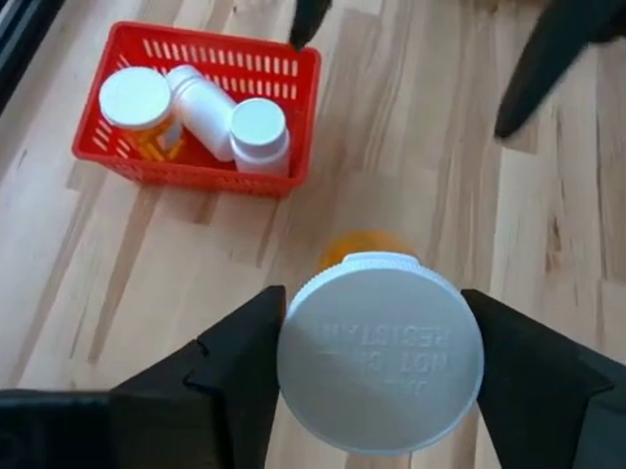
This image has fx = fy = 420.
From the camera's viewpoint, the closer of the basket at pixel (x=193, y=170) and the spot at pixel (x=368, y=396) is the spot at pixel (x=368, y=396).
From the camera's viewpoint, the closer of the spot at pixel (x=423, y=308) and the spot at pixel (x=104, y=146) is the spot at pixel (x=423, y=308).
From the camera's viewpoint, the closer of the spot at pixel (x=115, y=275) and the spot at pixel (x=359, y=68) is the spot at pixel (x=115, y=275).
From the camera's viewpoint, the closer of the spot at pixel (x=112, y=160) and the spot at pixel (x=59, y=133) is the spot at pixel (x=112, y=160).
